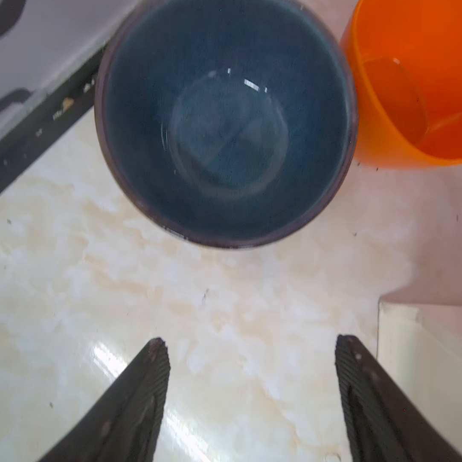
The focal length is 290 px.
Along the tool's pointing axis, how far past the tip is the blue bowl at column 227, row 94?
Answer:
0.155m
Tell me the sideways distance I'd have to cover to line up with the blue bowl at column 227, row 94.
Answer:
0.015m to the left
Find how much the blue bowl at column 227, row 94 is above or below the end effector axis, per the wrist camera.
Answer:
0.056m up
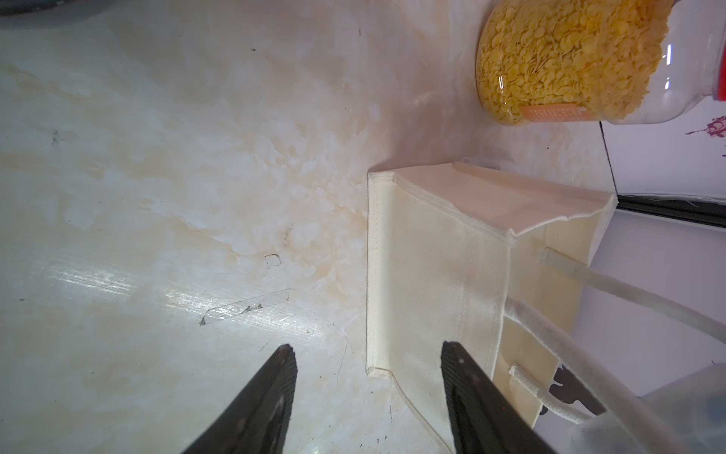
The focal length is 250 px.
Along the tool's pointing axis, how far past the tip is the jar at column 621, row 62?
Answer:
0.173m
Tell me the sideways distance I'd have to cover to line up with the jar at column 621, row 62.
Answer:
0.207m to the right
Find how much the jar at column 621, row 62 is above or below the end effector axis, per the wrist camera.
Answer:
0.101m up
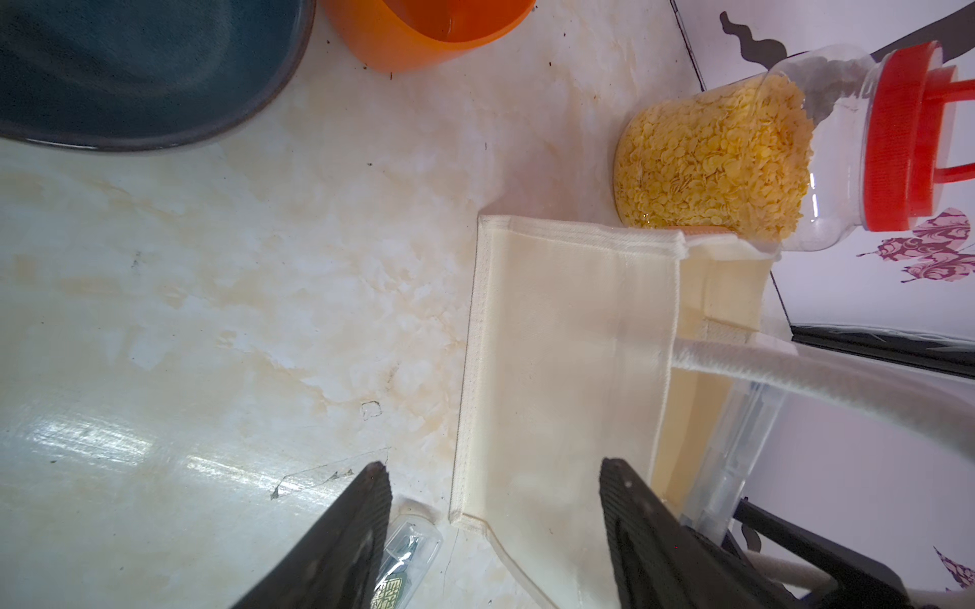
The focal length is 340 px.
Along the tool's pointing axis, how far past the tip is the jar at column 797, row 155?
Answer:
0.193m
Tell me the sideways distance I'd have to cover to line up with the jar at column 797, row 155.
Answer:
0.217m to the right
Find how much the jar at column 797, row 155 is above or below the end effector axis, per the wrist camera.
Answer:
0.061m up
